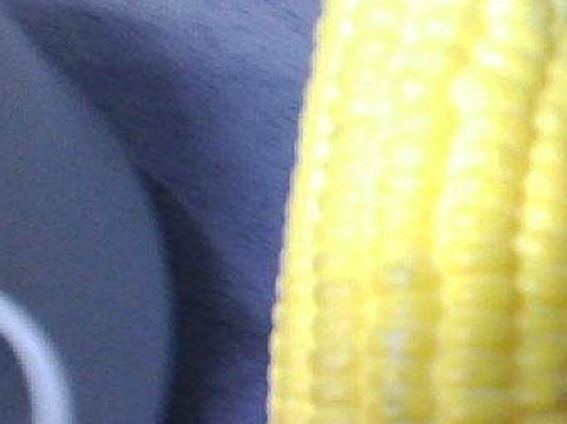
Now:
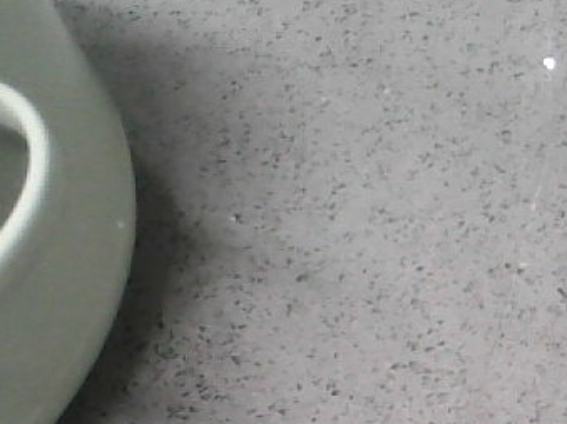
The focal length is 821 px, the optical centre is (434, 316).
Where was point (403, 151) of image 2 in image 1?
hidden
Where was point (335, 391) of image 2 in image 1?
out of view
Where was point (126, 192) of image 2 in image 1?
[153, 300]
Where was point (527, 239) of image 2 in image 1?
out of view
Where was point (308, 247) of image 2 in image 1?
hidden
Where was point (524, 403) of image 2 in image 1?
out of view
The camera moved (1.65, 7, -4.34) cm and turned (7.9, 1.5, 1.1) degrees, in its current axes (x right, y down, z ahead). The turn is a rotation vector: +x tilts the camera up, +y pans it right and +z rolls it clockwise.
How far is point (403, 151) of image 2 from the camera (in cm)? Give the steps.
Same point in image 1: hidden, so can't triangulate
Estimated depth ≈ 32.8 cm
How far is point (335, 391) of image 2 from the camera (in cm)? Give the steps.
Same point in image 1: out of view, so can't triangulate
Estimated depth ≈ 28.2 cm
